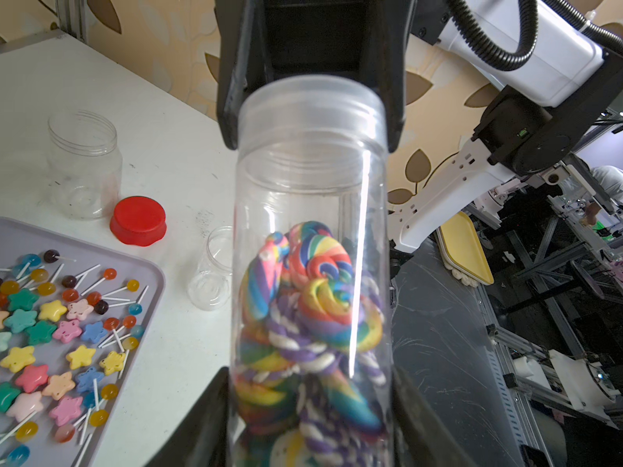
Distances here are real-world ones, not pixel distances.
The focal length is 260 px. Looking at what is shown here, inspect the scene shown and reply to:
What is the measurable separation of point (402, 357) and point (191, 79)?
779 mm

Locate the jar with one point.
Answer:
[310, 202]

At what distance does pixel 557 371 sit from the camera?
2.498 feet

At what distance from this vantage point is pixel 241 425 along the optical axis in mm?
69

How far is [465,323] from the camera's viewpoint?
0.709 m

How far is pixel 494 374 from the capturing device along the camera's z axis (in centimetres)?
65.0

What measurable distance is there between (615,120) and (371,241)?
1.229ft

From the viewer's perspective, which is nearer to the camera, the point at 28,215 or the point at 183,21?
the point at 28,215

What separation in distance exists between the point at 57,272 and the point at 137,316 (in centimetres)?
10.4

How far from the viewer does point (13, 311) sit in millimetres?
279

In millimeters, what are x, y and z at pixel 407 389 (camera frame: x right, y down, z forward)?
(29, 44, 79)

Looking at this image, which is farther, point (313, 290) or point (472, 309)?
point (472, 309)

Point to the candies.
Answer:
(314, 312)

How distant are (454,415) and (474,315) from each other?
0.331m

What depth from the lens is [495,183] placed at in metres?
0.361

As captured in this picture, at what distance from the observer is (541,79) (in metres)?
0.256

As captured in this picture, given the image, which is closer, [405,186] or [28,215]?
[28,215]

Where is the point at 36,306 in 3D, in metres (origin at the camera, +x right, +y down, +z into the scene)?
(-0.309, 0.077, 0.292)

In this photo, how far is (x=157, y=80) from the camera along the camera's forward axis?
0.662 meters
